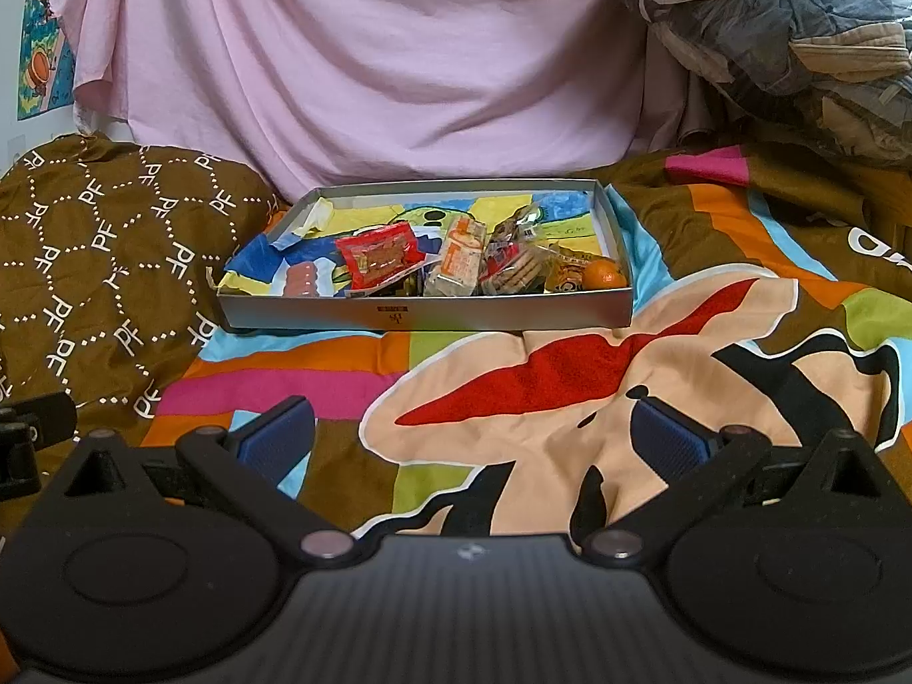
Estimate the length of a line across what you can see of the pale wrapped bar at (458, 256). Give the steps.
Physical size ≈ 3.5 cm
Endpoints: (441, 253), (482, 262)
Apparent size = √((482 - 441)² + (262 - 253)²) = 42 px
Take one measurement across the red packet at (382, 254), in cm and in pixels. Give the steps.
Physical size ≈ 7.0 cm
Endpoints: (347, 267), (417, 242)
Apparent size = √((417 - 347)² + (267 - 242)²) = 74 px
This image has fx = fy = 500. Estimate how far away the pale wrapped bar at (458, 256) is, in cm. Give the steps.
Depth = focal length · physical size / apparent size = 500 · 3.5 / 42 = 41.7 cm
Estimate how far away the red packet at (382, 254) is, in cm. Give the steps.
Depth = focal length · physical size / apparent size = 500 · 7.0 / 74 = 47.3 cm
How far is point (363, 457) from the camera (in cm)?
30.6
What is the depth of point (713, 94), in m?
0.62
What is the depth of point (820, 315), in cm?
25.8
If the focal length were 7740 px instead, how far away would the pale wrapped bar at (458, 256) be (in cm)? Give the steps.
Depth = focal length · physical size / apparent size = 7740 · 3.5 / 42 = 645.0 cm
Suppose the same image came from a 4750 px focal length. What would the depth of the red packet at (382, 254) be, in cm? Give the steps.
Depth = focal length · physical size / apparent size = 4750 · 7.0 / 74 = 449.3 cm
